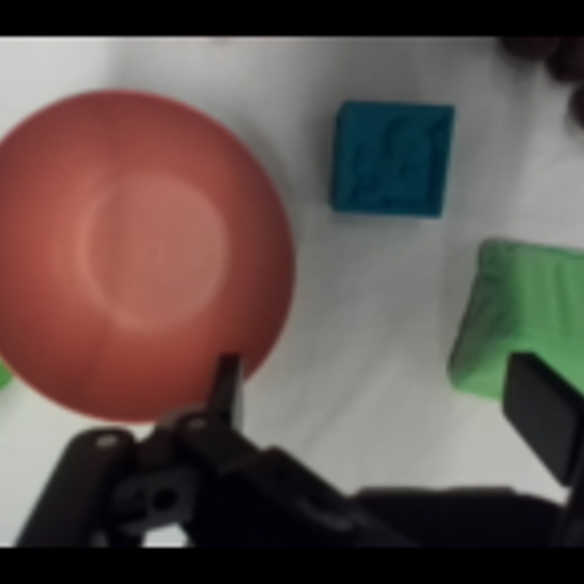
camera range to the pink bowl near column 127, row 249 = 31.4 cm
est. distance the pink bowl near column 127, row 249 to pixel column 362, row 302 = 15.5 cm
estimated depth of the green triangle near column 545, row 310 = 27.6 cm
